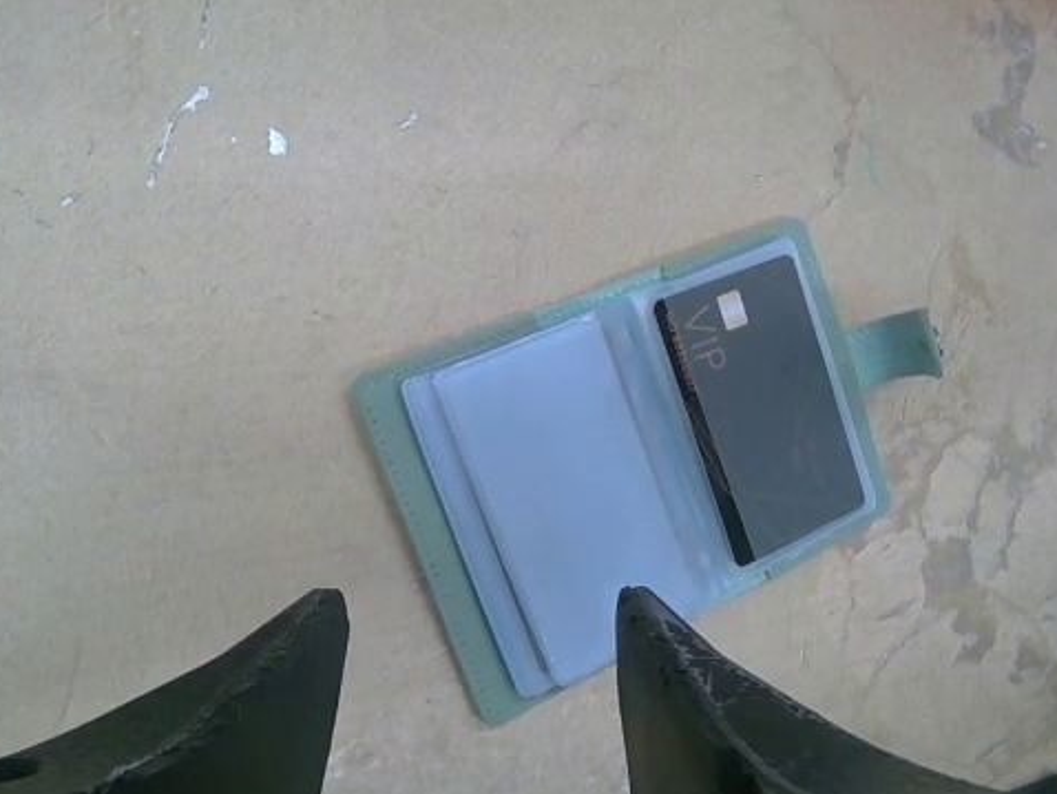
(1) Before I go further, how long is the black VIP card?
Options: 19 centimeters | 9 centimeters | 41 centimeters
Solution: 9 centimeters
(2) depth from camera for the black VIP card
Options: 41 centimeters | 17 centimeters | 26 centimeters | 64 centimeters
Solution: 26 centimeters
